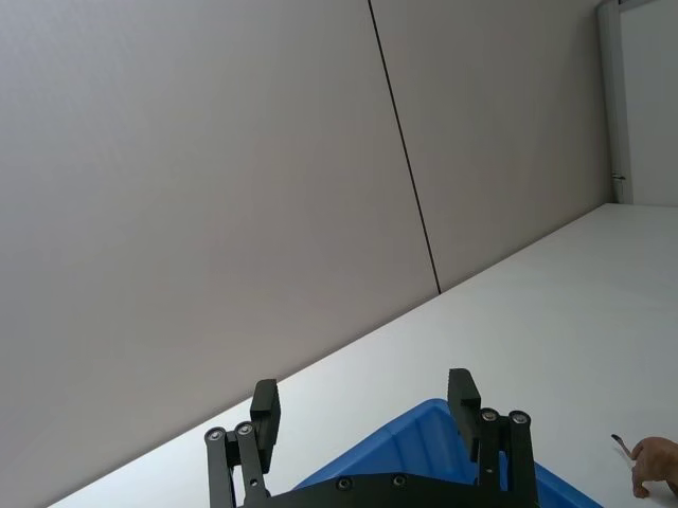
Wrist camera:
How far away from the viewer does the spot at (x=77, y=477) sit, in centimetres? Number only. 45.6
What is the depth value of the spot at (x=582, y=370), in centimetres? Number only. 41.9
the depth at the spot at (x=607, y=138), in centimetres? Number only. 81.3
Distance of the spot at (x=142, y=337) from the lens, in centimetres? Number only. 46.9
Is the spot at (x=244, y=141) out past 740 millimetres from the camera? No.
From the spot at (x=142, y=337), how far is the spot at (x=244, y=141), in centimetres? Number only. 25.3
